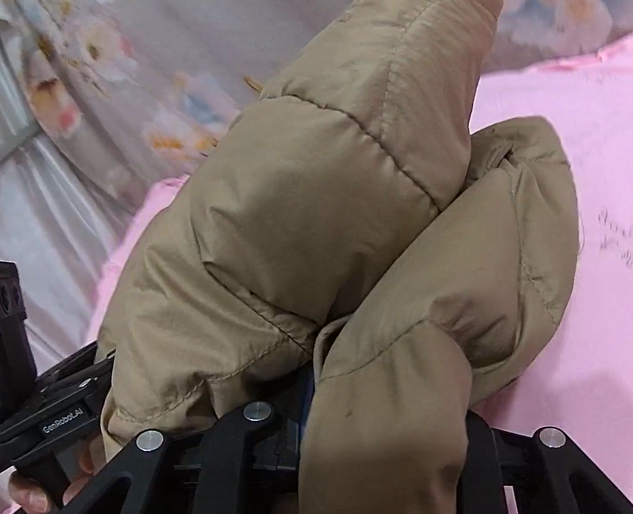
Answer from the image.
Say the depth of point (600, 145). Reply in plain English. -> Roughly 20.3 cm.
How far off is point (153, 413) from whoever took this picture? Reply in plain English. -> About 8.6 cm.
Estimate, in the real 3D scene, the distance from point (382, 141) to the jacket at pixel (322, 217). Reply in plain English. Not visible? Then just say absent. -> Close to 2.5 cm.
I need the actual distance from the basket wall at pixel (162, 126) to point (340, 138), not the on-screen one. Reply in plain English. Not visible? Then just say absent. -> absent
